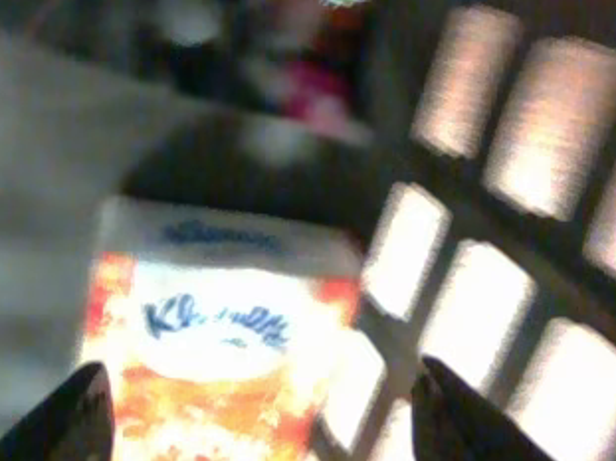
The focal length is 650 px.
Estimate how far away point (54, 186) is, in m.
0.132
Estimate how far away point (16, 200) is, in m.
0.132
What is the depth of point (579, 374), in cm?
9.1
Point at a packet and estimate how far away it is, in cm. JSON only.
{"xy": [222, 289], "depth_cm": 12.4}
